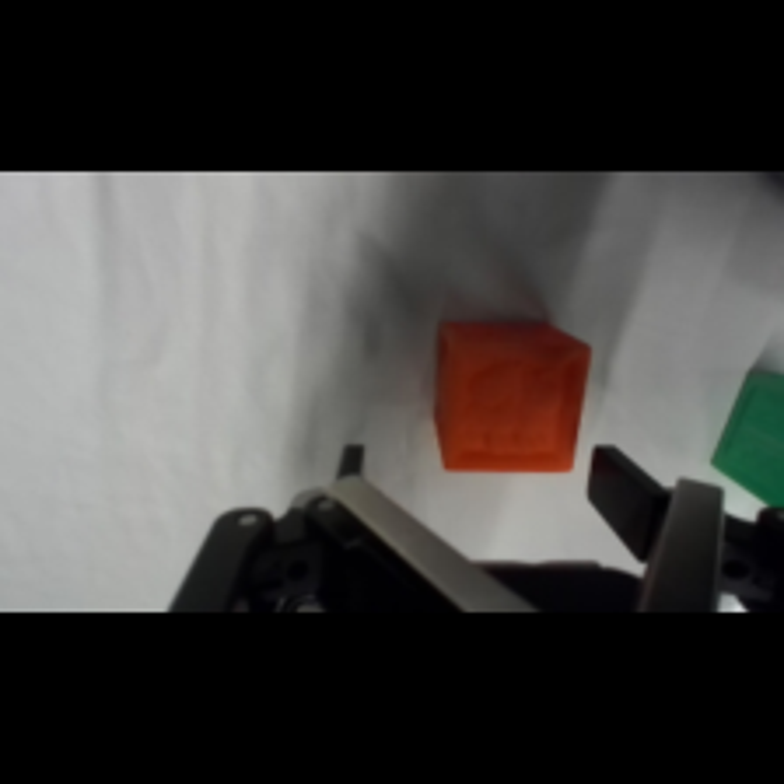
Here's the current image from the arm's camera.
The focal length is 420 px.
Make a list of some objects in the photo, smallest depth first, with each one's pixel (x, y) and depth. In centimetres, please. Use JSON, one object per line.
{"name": "red cube", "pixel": [509, 397], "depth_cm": 17.2}
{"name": "green cube", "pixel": [750, 449], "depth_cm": 21.1}

